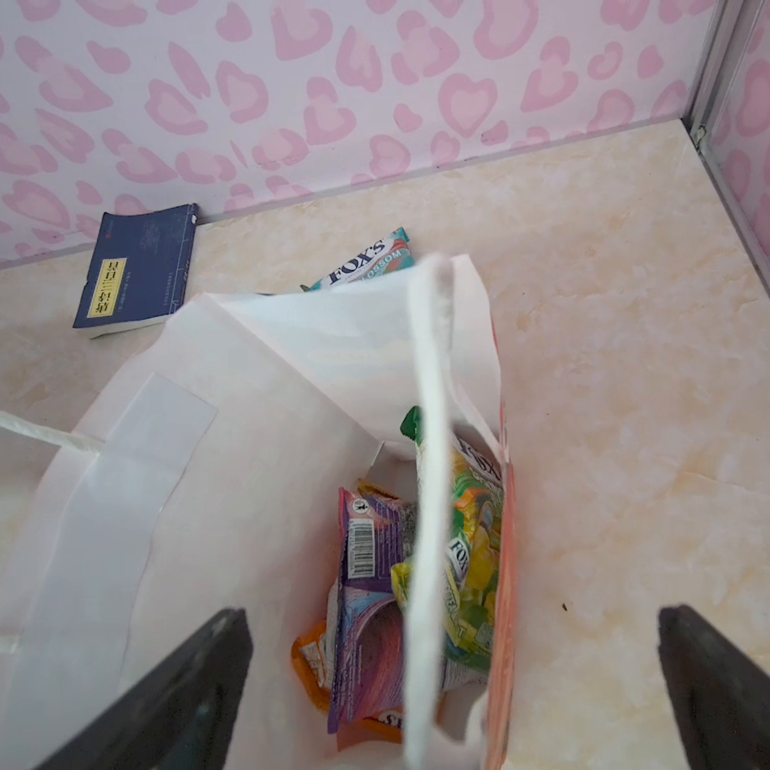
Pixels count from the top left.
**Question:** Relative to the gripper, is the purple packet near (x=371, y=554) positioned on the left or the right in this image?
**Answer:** left

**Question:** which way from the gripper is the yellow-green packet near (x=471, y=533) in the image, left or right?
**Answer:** right

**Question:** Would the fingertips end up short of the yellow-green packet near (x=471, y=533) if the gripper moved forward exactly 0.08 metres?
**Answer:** Yes

